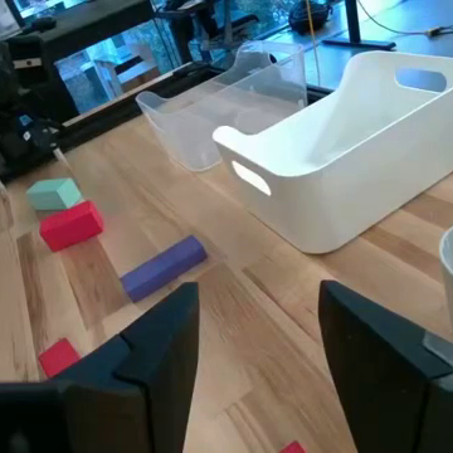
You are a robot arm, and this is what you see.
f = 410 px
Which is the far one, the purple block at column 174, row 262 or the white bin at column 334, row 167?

The purple block.

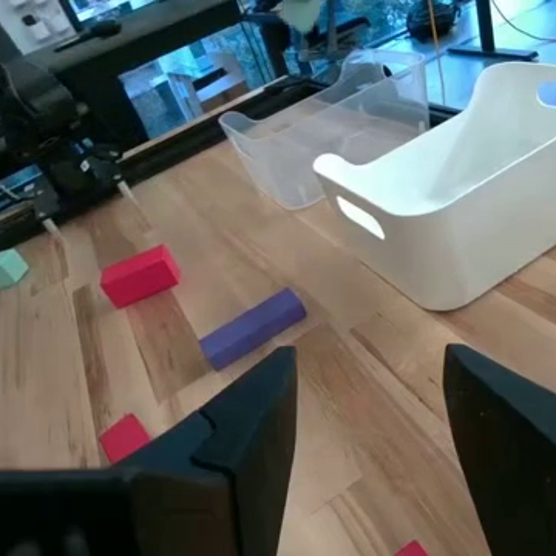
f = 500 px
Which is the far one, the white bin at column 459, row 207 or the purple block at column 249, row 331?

The purple block.

